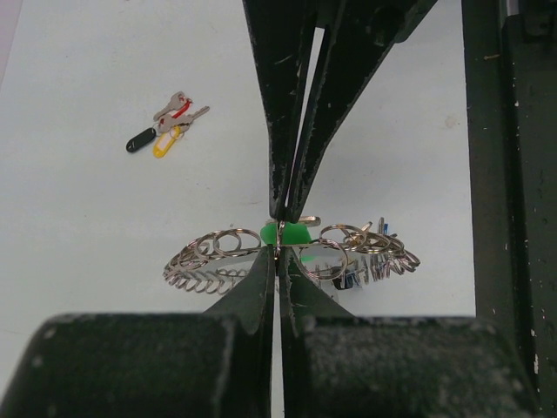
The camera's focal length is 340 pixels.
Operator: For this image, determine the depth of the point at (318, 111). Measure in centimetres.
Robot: around 10.7 centimetres
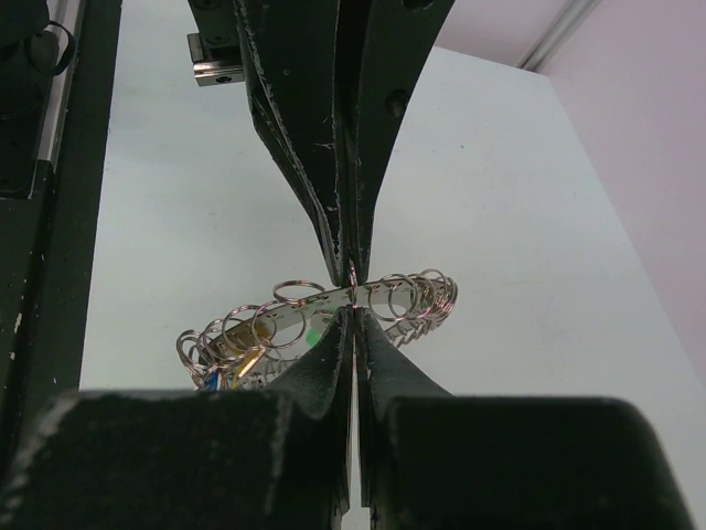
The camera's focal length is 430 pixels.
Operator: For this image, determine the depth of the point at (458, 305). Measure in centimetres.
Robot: around 46.9 centimetres
